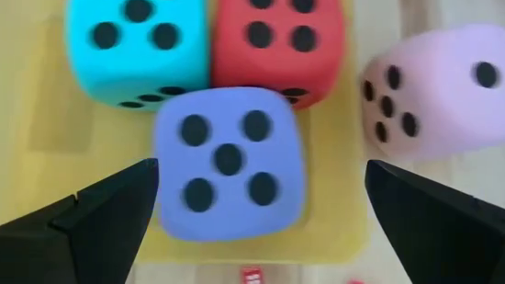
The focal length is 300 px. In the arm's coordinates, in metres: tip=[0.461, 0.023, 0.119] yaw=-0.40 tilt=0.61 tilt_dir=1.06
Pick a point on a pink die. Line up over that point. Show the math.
Pink die: pixel (446, 83)
Spot straight below the gripper: (250, 176)
Gap right in the picture ≈ 0.117 m
Gap up in the picture ≈ 0.055 m
Picture right, in the arm's axes = (cos(yaw), sin(yaw)) = (cos(-0.40), sin(-0.40)) = (0.921, -0.389)
Picture up, in the arm's axes = (-sin(yaw), cos(yaw)) = (0.389, 0.921)
Move = gap right × picture right + gap up × picture up = 0.117 × (0.921, -0.389) + 0.055 × (0.389, 0.921) = (0.129, 0.005) m
New position = tip + move = (0.461, 0.023) + (0.129, 0.005) = (0.590, 0.028) m
Distance to move = √(0.129² + 0.005²) = 0.129 m
Lined up to begin with (within 0.02 m)? 0.129 ≥ 0.02, so no
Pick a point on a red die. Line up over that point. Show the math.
Red die: pixel (278, 44)
Spot straight below the gripper: (250, 176)
Gap right in the picture ≈ 0.017 m
Gap up in the picture ≈ 0.073 m
Picture right, in the arm's axes = (cos(yaw), sin(yaw)) = (cos(-0.40), sin(-0.40)) = (0.921, -0.389)
Picture up, in the arm's axes = (-sin(yaw), cos(yaw)) = (0.389, 0.921)
Move = gap right × picture right + gap up × picture up = 0.017 × (0.921, -0.389) + 0.073 × (0.389, 0.921) = (0.044, 0.061) m
New position = tip + move = (0.461, 0.023) + (0.044, 0.061) = (0.505, 0.084) m
Distance to move = √(0.044² + 0.061²) = 0.075 m
Lined up to begin with (within 0.02 m)? 0.075 ≥ 0.02, so no
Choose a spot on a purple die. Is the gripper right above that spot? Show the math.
Purple die: pixel (228, 146)
Spot straight below the gripper: (250, 176)
Gap right in the picture ≈ -0.012 m
Gap up in the picture ≈ 0.015 m
Picture right, in the arm's axes = (cos(yaw), sin(yaw)) = (cos(-0.40), sin(-0.40)) = (0.921, -0.389)
Picture up, in the arm's axes = (-sin(yaw), cos(yaw)) = (0.389, 0.921)
Move = gap right × picture right + gap up × picture up = -0.012 × (0.921, -0.389) + 0.015 × (0.389, 0.921) = (-0.005, 0.018) m
New position = tip + move = (0.461, 0.023) + (-0.005, 0.018) = (0.456, 0.041) m
Distance to move = √((-0.005)² + 0.018²) = 0.019 m
Lined up (within 0.02 m)? 0.019 < 0.02, so yes
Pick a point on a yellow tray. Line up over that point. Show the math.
Yellow tray: pixel (36, 142)
Spot straight below the gripper: (250, 176)
Gap right in the picture ≈ -0.154 m
Gap up in the picture ≈ 0.028 m
Picture right, in the arm's axes = (cos(yaw), sin(yaw)) = (cos(-0.40), sin(-0.40)) = (0.921, -0.389)
Picture up, in the arm's axes = (-sin(yaw), cos(yaw)) = (0.389, 0.921)
Move = gap right × picture right + gap up × picture up = -0.154 × (0.921, -0.389) + 0.028 × (0.389, 0.921) = (-0.131, 0.086) m
New position = tip + move = (0.461, 0.023) + (-0.131, 0.086) = (0.330, 0.109) m
Distance to move = √((-0.131)² + 0.086²) = 0.157 m
Lined up to begin with (within 0.02 m)? 0.157 ≥ 0.02, so no
